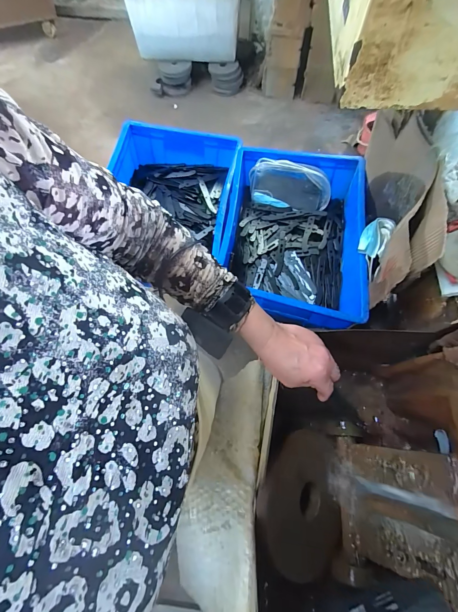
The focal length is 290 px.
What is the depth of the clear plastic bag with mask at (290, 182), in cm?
72.3
